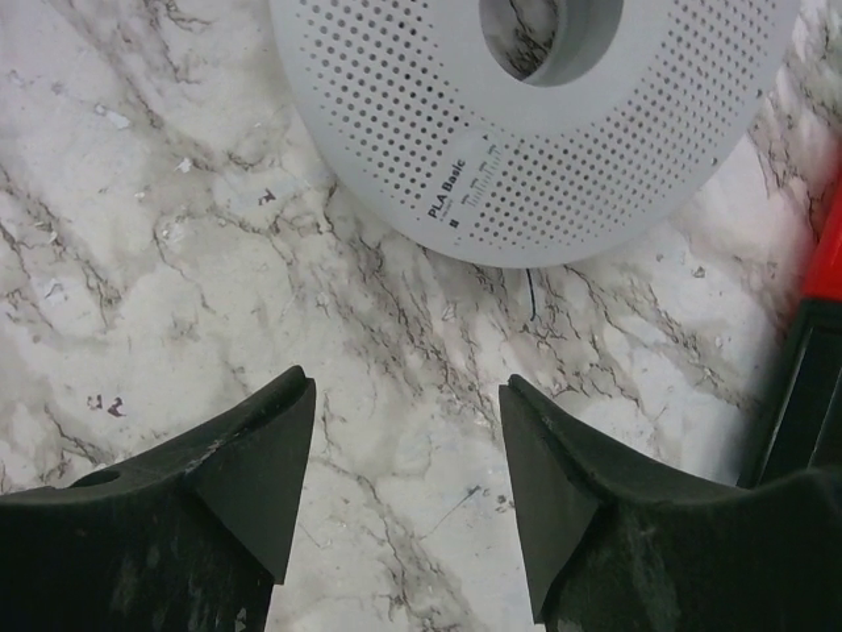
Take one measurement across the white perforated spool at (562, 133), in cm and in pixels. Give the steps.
True span ≈ 17.2 cm
Opposite edges: (312, 133), (741, 133)
Span in pixels = 741 - 312 = 429 px
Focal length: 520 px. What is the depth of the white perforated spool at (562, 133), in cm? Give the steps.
Depth = focal length × true span / span in pixels = 520 × 17.2 / 429 = 20.8 cm
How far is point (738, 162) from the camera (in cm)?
29.5
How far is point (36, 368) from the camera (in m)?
0.267
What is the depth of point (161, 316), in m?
0.272
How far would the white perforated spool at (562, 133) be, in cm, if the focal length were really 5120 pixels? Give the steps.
Depth = focal length × true span / span in pixels = 5120 × 17.2 / 429 = 205.3 cm
